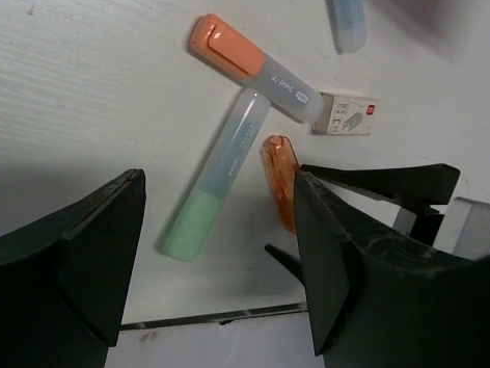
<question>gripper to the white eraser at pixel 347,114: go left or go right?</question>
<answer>right</answer>
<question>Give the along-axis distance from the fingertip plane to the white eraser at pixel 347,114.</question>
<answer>128 millimeters</answer>
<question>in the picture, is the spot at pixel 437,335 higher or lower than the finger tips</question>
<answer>lower</answer>
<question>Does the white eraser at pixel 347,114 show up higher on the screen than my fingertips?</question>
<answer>yes</answer>
